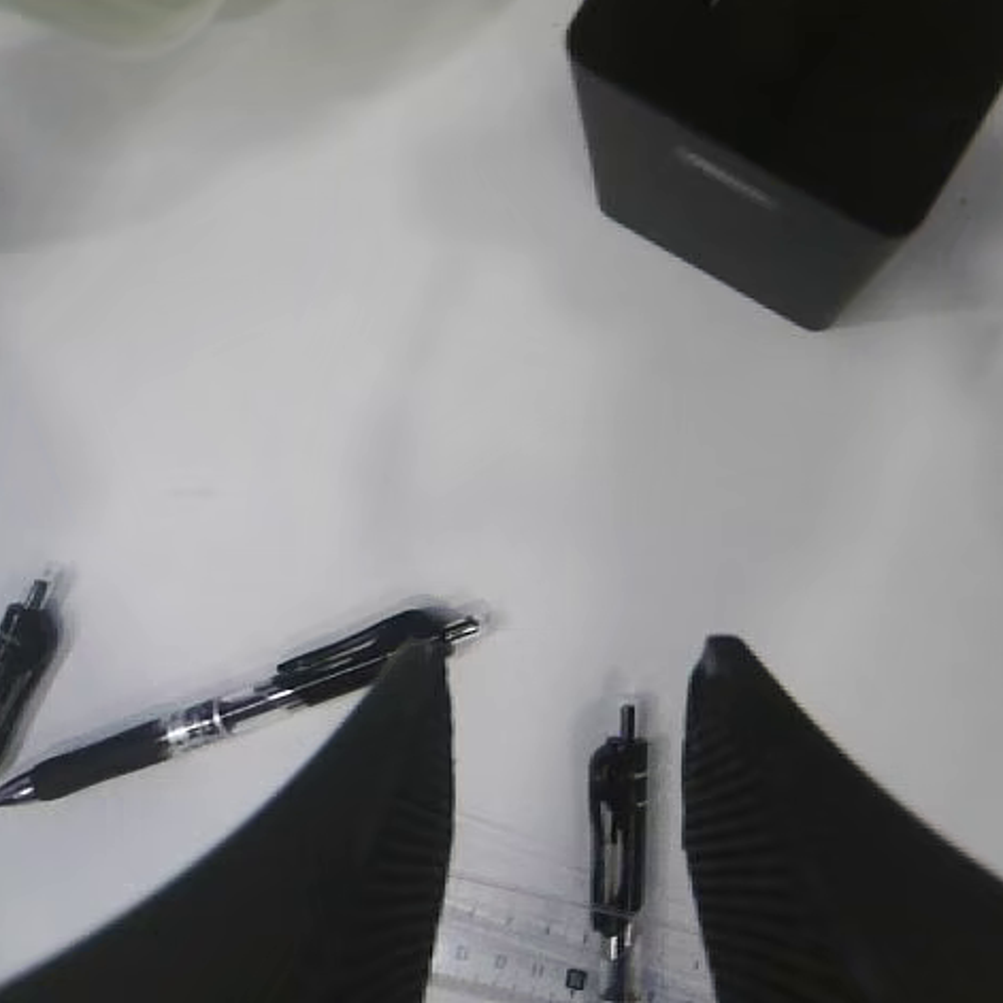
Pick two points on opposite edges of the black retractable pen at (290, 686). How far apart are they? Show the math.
Real span ≈ 14.2 cm
Edge pixels: (5, 806), (463, 615)
Span in pixels = √((463 − 5)² + (806 − 615)²) = 496 px
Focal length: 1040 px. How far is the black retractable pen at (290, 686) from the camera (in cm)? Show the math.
Distance = focal length × real span / span in pixels = 1040 × 14.2 / 496 = 29.8 cm
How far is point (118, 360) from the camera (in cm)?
31.0
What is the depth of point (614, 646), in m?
0.288
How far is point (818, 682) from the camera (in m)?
0.282
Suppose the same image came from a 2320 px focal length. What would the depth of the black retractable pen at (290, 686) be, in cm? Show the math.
Distance = focal length × real span / span in pixels = 2320 × 14.2 / 496 = 66.4 cm
